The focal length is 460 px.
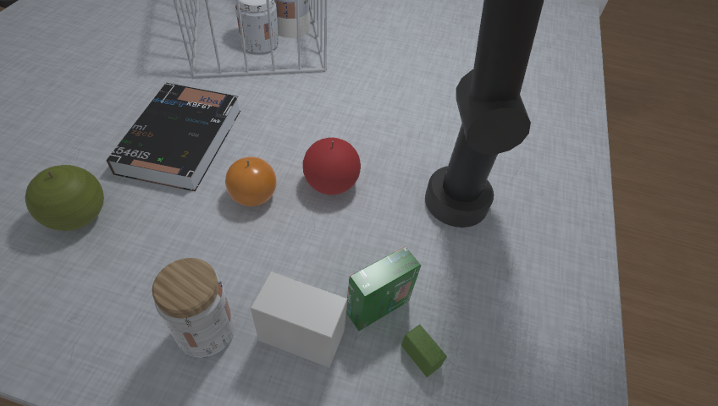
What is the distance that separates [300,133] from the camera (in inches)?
28.75

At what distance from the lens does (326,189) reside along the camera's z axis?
0.619 metres

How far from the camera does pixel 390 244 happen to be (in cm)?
61.1

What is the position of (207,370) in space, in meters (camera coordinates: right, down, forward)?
(-0.162, 0.179, 0.493)

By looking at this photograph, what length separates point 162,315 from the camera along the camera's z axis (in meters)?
0.431

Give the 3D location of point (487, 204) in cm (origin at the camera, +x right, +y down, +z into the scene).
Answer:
(17.2, 0.2, 62.0)

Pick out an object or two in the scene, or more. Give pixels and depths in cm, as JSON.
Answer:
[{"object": "jar", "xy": [194, 307], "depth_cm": 41.8}, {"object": "block", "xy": [423, 350], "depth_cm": 49.0}, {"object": "box", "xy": [381, 288], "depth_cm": 47.4}]

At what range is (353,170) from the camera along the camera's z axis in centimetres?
61.6

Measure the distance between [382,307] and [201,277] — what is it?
7.85 inches

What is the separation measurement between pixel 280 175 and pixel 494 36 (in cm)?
35.9

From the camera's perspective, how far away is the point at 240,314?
53.5 cm

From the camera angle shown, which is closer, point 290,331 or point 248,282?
point 290,331

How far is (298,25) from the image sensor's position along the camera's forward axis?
75.4 centimetres

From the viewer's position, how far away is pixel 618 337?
55.0cm

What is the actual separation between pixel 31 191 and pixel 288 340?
34.9 centimetres

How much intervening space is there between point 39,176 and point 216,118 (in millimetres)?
239

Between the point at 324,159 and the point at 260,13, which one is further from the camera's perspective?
the point at 260,13

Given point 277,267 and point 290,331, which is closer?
point 290,331
